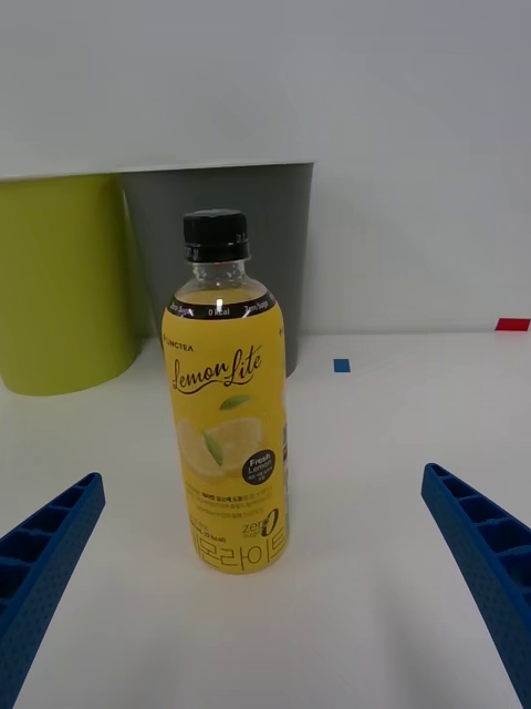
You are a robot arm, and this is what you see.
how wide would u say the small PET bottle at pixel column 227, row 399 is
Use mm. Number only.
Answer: 58
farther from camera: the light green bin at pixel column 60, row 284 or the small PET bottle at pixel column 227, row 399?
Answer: light green bin
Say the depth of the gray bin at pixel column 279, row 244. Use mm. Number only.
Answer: 412
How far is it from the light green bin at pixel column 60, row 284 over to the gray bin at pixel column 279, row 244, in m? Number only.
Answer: 0.222
